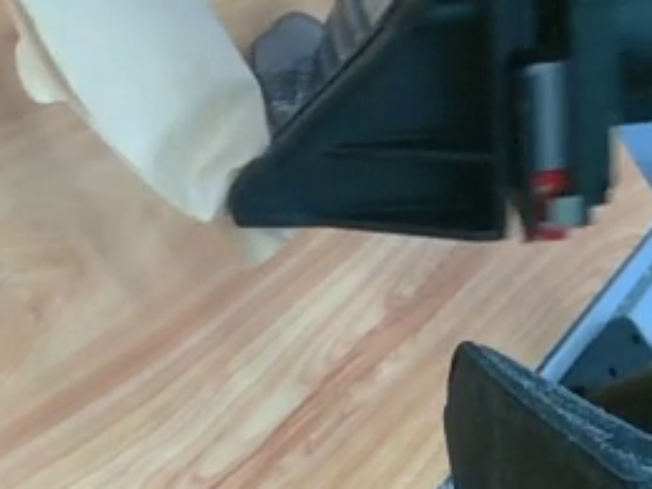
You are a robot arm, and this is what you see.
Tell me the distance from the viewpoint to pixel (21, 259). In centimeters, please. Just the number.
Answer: 38.8
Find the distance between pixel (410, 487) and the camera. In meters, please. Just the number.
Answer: 0.482
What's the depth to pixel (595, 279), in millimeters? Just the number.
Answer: 665
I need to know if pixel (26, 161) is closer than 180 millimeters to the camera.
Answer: No
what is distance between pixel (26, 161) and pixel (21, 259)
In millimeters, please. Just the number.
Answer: 42
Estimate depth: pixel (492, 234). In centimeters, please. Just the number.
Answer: 30.6
